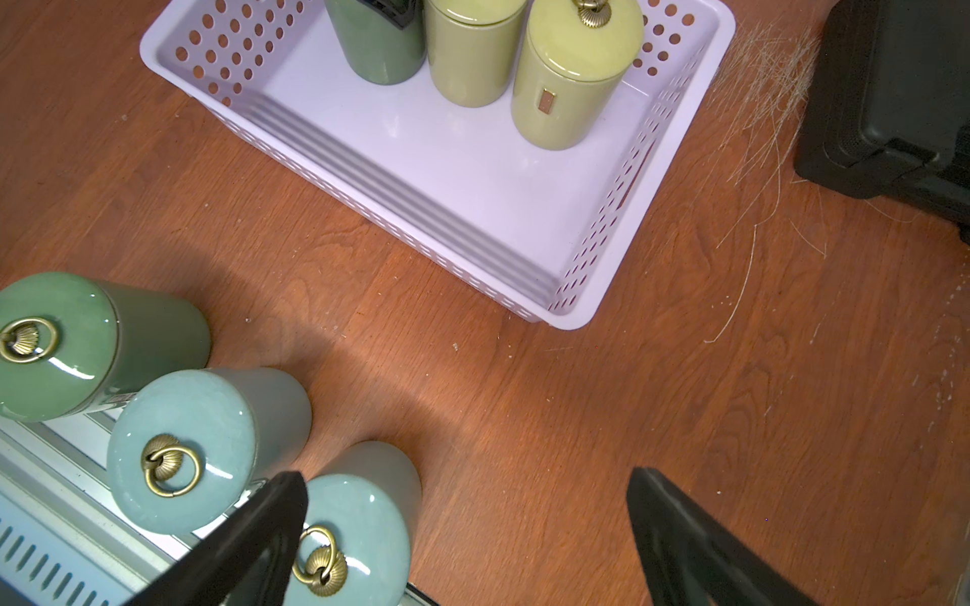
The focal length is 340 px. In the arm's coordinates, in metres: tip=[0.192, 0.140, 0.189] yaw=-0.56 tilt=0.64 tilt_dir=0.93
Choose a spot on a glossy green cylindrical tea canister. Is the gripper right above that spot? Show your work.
Glossy green cylindrical tea canister: pixel (92, 337)
Going straight down, the gripper lands at: (459, 409)
Error right in the picture ≈ -0.206 m
Error up in the picture ≈ 0.044 m
Picture right, in the arm's axes = (cos(yaw), sin(yaw)) = (cos(-0.56), sin(-0.56)) = (0.847, -0.531)
Picture up, in the arm's axes = (-sin(yaw), cos(yaw)) = (0.531, 0.847)
Move = error right × picture right + error up × picture up = -0.206 × (0.847, -0.531) + 0.044 × (0.531, 0.847) = (-0.151, 0.147) m
Goal = tip + move = (0.192, 0.140) + (-0.151, 0.147) = (0.041, 0.287) m
Distance to move = √((-0.151)² + 0.147²) = 0.211 m
Lined up (within 0.02 m)? 0.211 ≥ 0.02, so no
